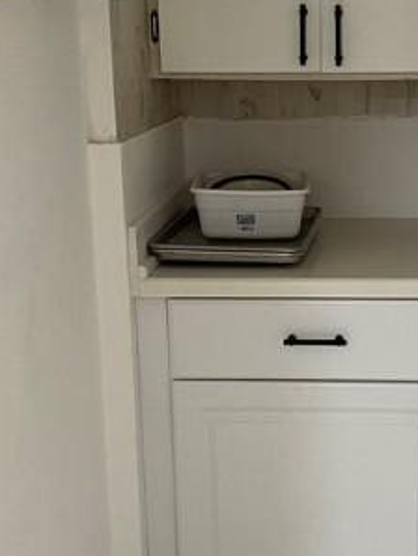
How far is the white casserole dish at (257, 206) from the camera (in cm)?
221.9
